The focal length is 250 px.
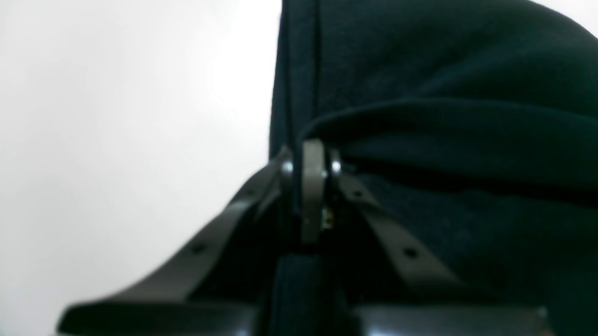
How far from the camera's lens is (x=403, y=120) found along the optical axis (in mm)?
123

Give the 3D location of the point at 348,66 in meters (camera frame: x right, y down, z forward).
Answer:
(0.023, -0.054, 0.132)

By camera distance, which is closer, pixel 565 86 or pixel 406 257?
pixel 406 257

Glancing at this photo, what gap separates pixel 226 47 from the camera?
0.14 m

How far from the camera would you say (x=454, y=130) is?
123mm

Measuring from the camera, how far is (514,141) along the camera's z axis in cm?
12.2

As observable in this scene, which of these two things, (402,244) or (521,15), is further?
(521,15)

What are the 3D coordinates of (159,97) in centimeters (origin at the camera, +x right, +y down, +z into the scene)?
(-7.8, -3.9, 13.6)

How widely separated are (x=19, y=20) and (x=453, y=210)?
0.838 ft

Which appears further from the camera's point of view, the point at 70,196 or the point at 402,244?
the point at 70,196

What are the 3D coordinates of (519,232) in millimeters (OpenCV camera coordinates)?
(107, 31, 125)

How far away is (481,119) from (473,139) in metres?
0.01

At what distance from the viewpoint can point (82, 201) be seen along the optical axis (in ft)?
0.42

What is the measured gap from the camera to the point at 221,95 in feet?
0.46

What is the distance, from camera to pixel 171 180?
13.3 cm

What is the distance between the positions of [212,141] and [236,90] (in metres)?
0.03

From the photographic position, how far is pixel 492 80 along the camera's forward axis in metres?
0.13

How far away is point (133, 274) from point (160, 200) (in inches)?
1.52

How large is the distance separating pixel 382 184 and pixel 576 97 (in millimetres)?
107

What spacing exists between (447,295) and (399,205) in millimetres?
81

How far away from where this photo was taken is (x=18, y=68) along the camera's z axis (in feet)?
0.44
